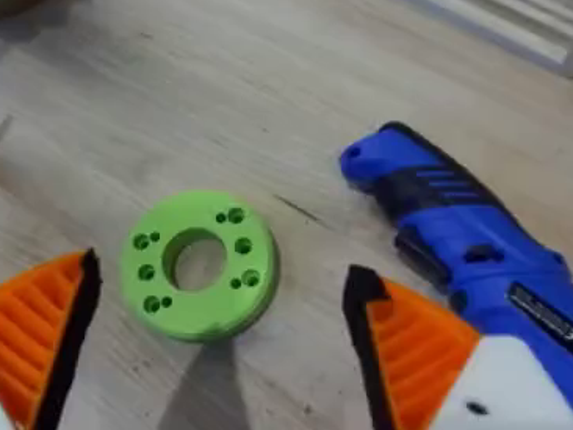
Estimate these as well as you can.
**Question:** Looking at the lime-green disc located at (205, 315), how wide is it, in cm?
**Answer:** The true width of the lime-green disc located at (205, 315) is 8.9 centimeters.

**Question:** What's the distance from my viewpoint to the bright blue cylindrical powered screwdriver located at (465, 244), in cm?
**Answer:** Along the camera's viewing axis, the bright blue cylindrical powered screwdriver located at (465, 244) is 27.3 centimeters out.

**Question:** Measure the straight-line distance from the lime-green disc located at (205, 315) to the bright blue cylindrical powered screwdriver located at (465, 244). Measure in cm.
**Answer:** The bright blue cylindrical powered screwdriver located at (465, 244) lies at a distance from the lime-green disc located at (205, 315) of about 13.5 centimeters.

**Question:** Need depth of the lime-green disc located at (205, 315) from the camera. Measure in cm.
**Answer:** The distance between the lens and the lime-green disc located at (205, 315) is 31.0 centimeters.

